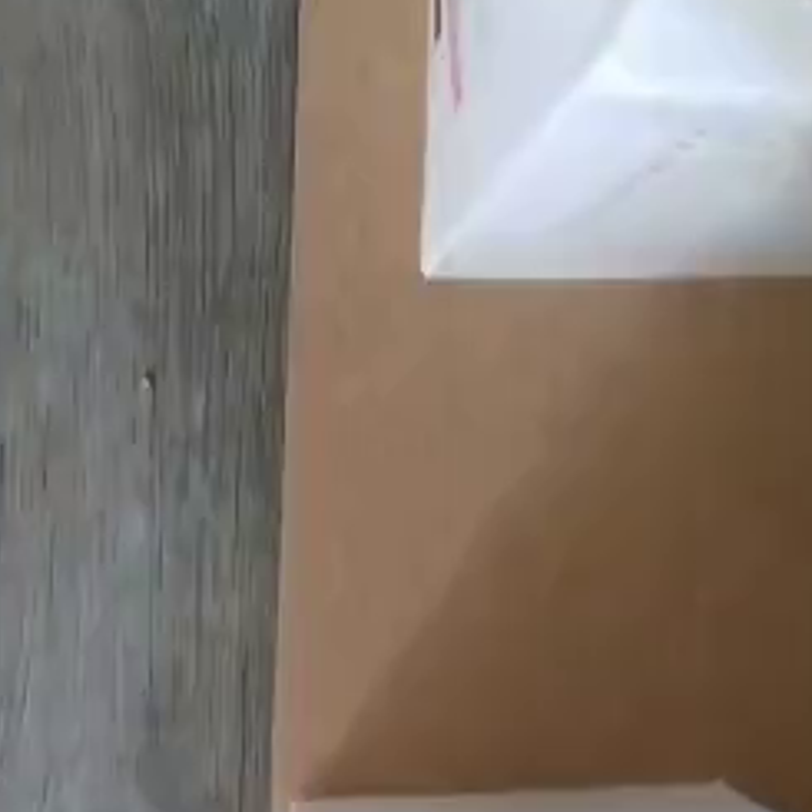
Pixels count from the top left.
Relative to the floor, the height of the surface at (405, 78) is 7 centimeters.
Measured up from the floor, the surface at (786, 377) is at 8 centimeters.
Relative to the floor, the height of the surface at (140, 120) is 0 centimeters.
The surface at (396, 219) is 7 centimeters above the floor.
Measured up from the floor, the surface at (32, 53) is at 0 centimeters.
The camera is 37 centimeters above the floor.
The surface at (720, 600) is 8 centimeters above the floor.
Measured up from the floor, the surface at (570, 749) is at 7 centimeters.
